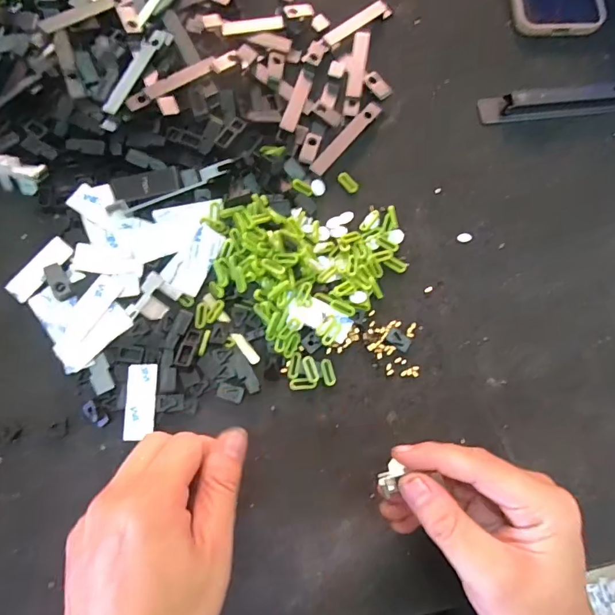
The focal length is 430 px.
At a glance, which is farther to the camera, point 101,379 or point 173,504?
point 101,379

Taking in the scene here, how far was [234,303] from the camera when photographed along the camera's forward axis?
32.9 centimetres

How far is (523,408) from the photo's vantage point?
0.318 metres

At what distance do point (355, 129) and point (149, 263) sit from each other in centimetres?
19.9

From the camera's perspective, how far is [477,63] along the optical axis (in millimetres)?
387

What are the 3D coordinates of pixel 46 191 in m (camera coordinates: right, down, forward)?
(-0.205, -0.091, 0.340)

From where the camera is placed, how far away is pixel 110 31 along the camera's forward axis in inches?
14.39

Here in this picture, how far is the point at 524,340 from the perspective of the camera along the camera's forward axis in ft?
1.078

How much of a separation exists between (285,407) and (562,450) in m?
0.200

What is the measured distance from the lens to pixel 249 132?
1.159ft

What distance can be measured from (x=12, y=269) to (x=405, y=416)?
31.3cm

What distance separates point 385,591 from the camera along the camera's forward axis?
286 mm

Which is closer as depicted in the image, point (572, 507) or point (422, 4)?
point (572, 507)

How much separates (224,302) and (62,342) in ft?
0.378

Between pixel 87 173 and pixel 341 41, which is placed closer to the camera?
pixel 87 173

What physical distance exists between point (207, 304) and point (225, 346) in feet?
0.118

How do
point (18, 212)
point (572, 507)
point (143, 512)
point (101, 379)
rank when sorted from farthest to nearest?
1. point (18, 212)
2. point (101, 379)
3. point (572, 507)
4. point (143, 512)

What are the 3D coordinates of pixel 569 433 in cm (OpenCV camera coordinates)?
(18.9, 9.1, 31.2)

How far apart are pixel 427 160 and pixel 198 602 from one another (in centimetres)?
34.6

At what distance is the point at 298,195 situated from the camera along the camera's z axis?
34.6cm

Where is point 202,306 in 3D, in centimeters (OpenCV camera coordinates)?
(-8.0, -0.1, 32.8)

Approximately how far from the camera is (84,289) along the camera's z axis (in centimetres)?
31.8

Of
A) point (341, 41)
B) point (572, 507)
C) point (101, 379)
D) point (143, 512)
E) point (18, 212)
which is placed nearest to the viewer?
point (143, 512)
